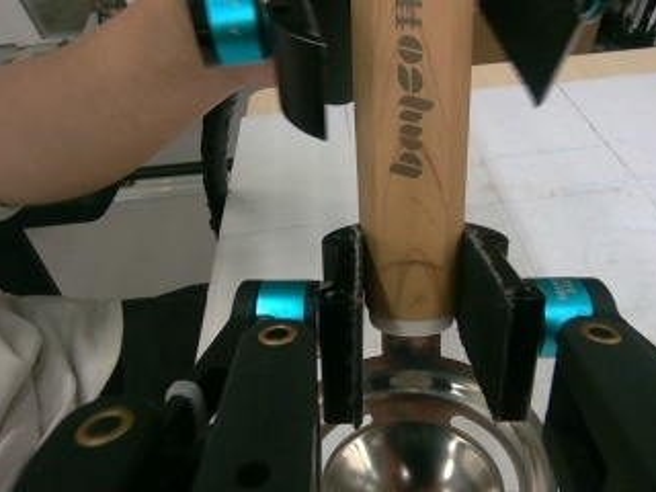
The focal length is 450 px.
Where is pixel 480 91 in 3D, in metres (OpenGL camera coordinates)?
(0.180, 0.182, -0.508)

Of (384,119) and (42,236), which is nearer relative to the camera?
(384,119)

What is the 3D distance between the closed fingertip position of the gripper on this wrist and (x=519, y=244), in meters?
0.267

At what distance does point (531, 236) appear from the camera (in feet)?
1.134

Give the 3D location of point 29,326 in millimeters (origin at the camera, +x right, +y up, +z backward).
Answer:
(-250, -68, -393)

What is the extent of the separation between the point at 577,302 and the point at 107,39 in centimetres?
27.5

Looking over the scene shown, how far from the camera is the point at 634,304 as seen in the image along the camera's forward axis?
29.1 centimetres

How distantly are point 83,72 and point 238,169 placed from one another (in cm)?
20.2

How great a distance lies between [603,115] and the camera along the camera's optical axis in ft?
1.465

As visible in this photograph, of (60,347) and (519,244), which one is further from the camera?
(60,347)

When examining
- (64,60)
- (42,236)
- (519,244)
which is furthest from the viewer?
(42,236)

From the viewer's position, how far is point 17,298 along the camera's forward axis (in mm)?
453

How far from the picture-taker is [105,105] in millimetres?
270

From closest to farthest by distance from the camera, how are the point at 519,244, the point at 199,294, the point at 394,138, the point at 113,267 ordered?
1. the point at 394,138
2. the point at 519,244
3. the point at 199,294
4. the point at 113,267

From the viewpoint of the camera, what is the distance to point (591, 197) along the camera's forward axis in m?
0.367

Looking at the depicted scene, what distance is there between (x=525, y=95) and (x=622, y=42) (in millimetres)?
1660

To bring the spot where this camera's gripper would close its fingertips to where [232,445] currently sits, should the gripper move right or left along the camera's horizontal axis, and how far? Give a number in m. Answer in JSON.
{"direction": "left", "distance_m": 0.028}

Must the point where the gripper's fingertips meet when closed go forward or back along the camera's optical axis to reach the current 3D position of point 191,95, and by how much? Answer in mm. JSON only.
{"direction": "forward", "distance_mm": 154}

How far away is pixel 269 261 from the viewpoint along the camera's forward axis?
36.5cm

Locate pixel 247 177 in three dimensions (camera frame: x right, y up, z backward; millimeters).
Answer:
(-79, 68, -448)

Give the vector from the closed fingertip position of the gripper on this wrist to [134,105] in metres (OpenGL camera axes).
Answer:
(-0.131, 0.091, -0.158)

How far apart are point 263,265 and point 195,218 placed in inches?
45.36

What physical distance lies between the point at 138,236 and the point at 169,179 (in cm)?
28.7

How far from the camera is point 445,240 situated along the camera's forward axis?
0.085 meters

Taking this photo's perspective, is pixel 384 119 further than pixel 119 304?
No

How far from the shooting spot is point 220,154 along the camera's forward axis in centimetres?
39.5

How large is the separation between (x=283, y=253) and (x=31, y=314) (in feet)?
0.829
